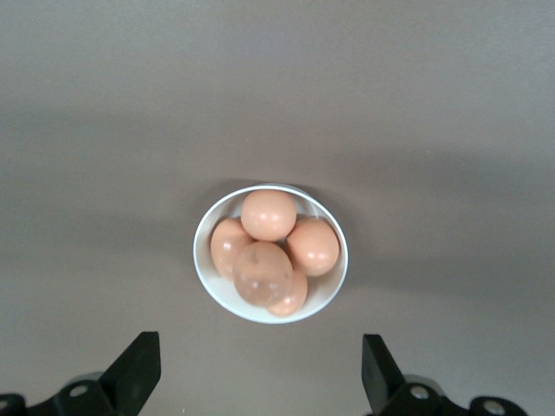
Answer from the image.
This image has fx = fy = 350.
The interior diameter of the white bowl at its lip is 11.4 centimetres.
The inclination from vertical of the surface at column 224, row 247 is 73°.
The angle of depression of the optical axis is 69°.
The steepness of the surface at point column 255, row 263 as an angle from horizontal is 42°.
